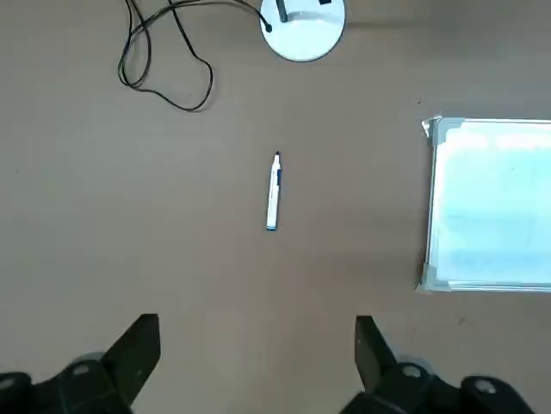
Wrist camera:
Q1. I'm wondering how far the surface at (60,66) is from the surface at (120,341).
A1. 63.4 cm

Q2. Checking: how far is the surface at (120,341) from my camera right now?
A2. 11.5 cm

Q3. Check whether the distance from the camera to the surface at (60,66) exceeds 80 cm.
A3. no

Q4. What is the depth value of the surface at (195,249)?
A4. 59.9 cm

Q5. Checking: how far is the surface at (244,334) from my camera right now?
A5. 61.2 cm

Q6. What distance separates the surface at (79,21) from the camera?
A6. 56.5 cm

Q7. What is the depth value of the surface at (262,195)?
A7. 58.6 cm

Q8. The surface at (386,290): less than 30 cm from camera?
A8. no

